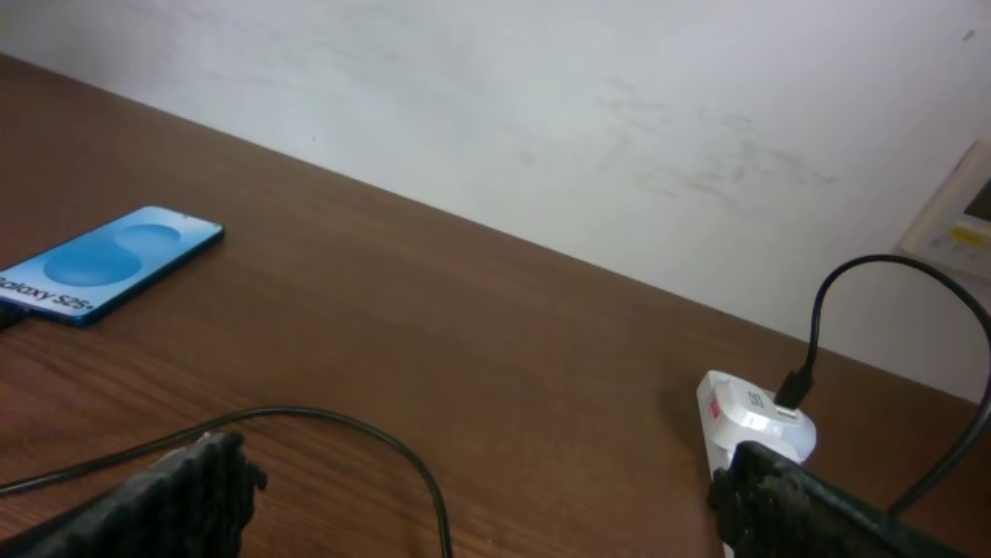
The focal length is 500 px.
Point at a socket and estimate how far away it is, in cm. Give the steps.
Position in the image: (750, 422)
Endpoints: (701, 423), (801, 411)
Size in the image = √((801 - 701)² + (423 - 411)²) = 101 px
Real size ≈ 6.8 cm
Depth = focal length × real size / size in the image = 500 × 6.8 / 101 = 33.7 cm
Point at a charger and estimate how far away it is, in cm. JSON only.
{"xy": [356, 427], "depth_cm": 31.1}
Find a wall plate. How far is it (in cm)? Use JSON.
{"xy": [966, 210], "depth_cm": 50.5}
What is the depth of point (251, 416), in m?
0.297
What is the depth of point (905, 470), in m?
0.437
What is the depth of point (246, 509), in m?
0.094
